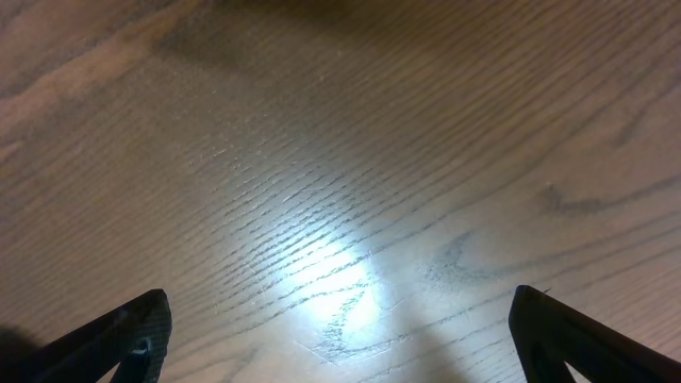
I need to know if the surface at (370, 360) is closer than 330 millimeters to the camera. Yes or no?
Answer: yes
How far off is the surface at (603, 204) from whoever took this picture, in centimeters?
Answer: About 21.2 centimeters from the camera.
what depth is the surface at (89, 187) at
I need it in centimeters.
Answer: Close to 19.3 centimeters.
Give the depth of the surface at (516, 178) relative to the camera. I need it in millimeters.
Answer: Around 204 millimeters.
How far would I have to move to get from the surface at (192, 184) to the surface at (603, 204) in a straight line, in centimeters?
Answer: Approximately 24.9 centimeters.
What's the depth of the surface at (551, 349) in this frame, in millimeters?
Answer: Roughly 76 millimeters.
